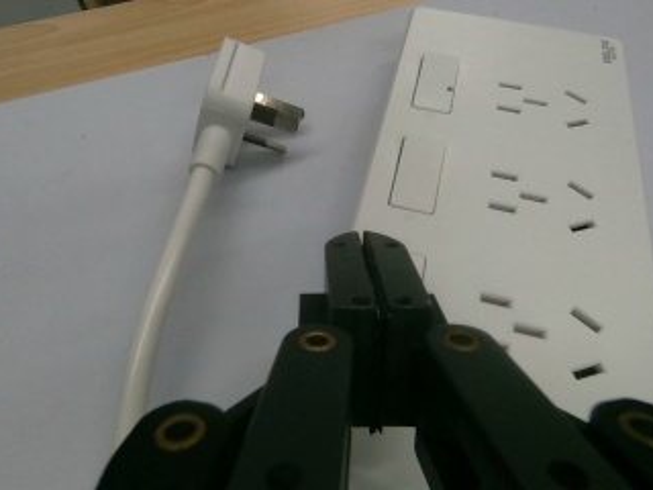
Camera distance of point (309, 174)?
17.2 cm
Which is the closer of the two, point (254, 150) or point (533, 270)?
point (533, 270)
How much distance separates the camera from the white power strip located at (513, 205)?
13.5 cm
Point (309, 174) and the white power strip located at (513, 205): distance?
7.5 cm
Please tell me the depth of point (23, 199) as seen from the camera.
16.2 cm
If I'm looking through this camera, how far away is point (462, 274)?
12.2 cm
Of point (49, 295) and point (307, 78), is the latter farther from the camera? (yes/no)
yes
